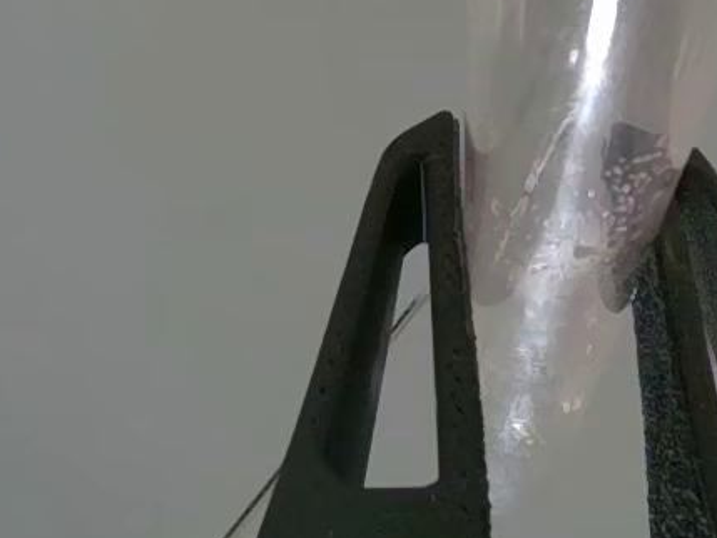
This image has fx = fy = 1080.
The spot at pixel (356, 144) and the spot at pixel (300, 495): which one is nearer to the camera?
(A) the spot at pixel (300, 495) (B) the spot at pixel (356, 144)
A
What's the depth to the spot at pixel (348, 139)?
(A) 24.2 cm (B) 44.9 cm
B
How far is the spot at pixel (244, 162) from me, looking through this camera?
(A) 90.5 cm (B) 46.0 cm
B
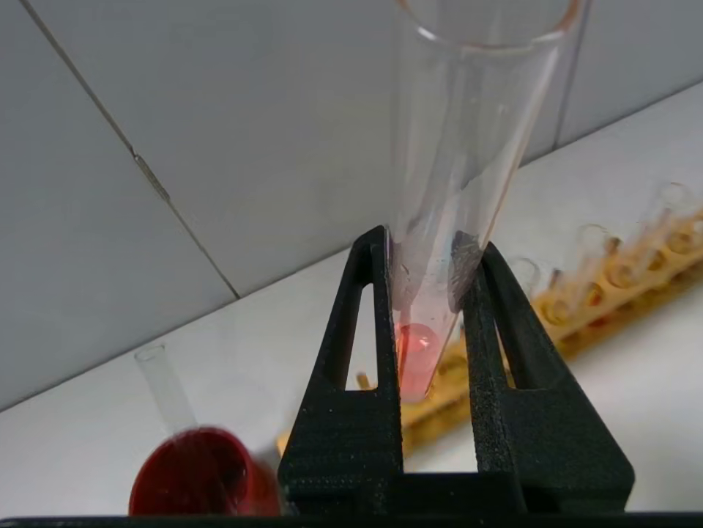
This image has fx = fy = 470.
The spot at pixel (379, 415) and the spot at pixel (289, 210): which one is nearer to the camera?
(A) the spot at pixel (379, 415) (B) the spot at pixel (289, 210)
A
What's the depth to the spot at pixel (215, 499)?
(A) 20.0 cm (B) 10.3 cm (C) 5.4 cm (D) 38.6 cm
D
How far is the spot at pixel (157, 228) from me, looking through this camera?
(A) 40.3 cm (B) 23.2 cm
A
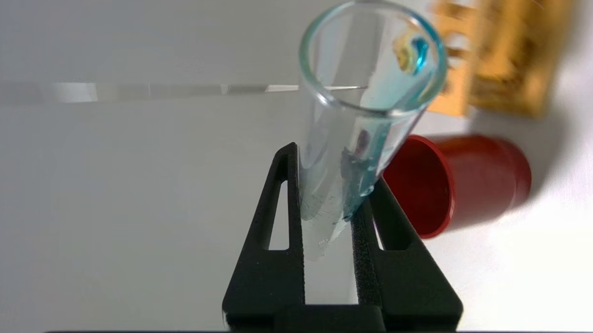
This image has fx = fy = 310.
The spot at pixel (76, 240) and the spot at pixel (480, 281): which one is nearer to the camera?
(A) the spot at pixel (480, 281) (B) the spot at pixel (76, 240)
A
What's the depth to the spot at pixel (456, 190)?
(A) 39.6 cm (B) 21.2 cm
B
How far is the spot at pixel (201, 59) from me, looking through this camera?
(A) 24.3 cm (B) 34.5 cm (C) 48.9 cm
B
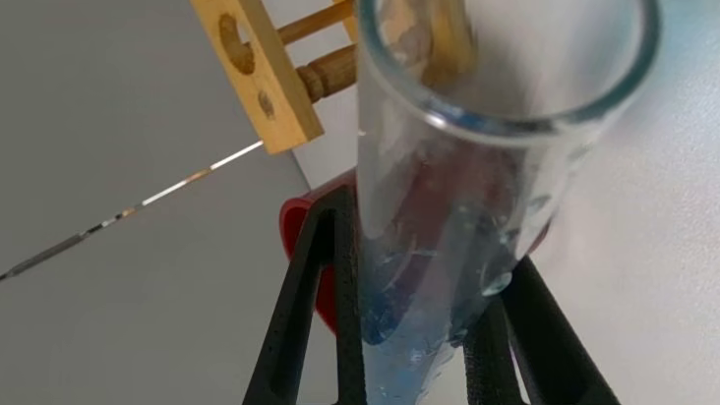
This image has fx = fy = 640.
The spot at pixel (572, 358) and the spot at pixel (53, 376): which one is nearer to the camera?
(A) the spot at pixel (53, 376) (B) the spot at pixel (572, 358)
B
What's the depth to the spot at pixel (19, 177)?
(A) 142.6 cm (B) 19.6 cm (C) 73.7 cm (D) 38.0 cm
D
How far is the spot at pixel (663, 382) from me, looking through this camera?
(A) 6.1 cm (B) 26.8 cm (C) 10.0 cm (D) 16.4 cm
B
